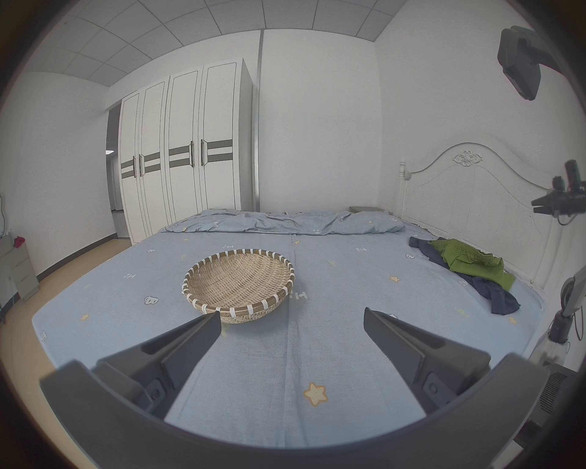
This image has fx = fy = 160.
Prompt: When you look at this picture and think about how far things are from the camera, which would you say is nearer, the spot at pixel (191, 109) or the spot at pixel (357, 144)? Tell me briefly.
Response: The spot at pixel (191, 109) is closest.

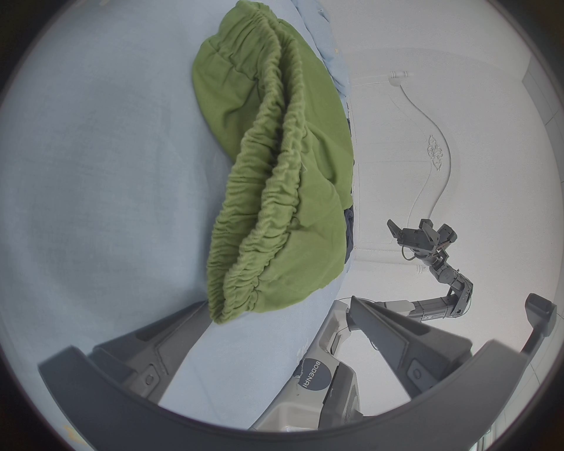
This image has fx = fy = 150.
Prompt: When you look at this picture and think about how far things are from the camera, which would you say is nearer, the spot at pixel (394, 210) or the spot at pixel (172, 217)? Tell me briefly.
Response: The spot at pixel (172, 217) is closest.

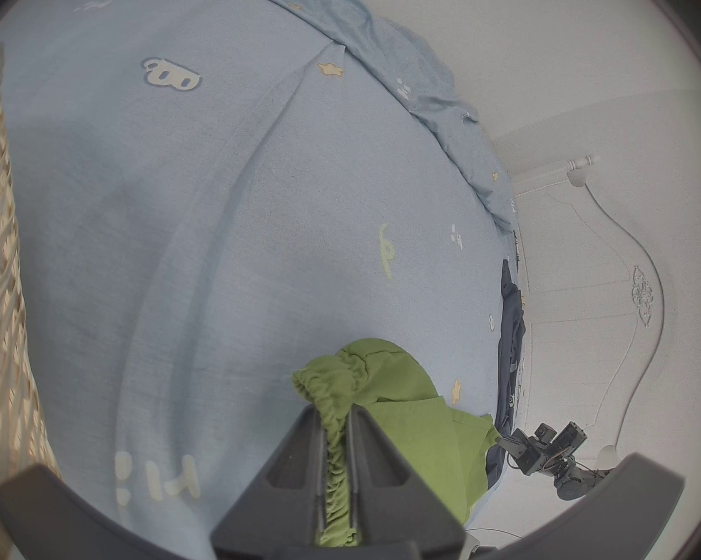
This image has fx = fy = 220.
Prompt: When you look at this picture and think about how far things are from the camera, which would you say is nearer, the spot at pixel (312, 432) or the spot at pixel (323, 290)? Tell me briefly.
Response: The spot at pixel (312, 432) is closest.

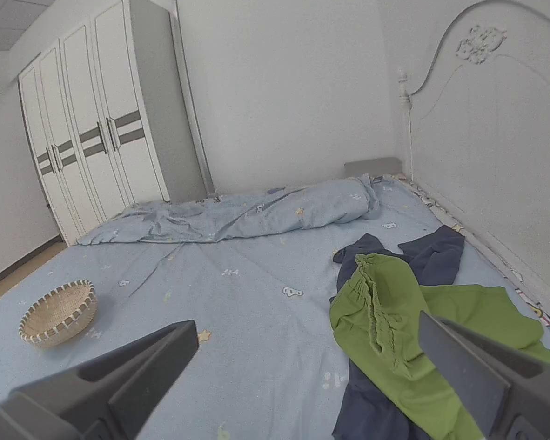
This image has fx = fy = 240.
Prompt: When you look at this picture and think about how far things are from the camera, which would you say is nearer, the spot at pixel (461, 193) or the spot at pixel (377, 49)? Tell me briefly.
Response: The spot at pixel (461, 193) is closest.

